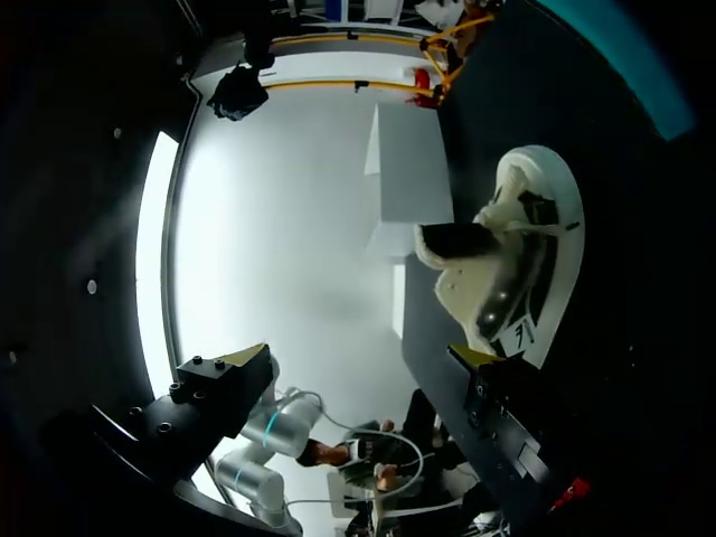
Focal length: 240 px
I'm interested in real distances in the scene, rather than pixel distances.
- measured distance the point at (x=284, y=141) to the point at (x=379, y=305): 1.50 metres
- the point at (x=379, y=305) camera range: 1.67 metres
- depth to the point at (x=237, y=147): 1.64 metres
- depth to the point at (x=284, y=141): 1.66 metres
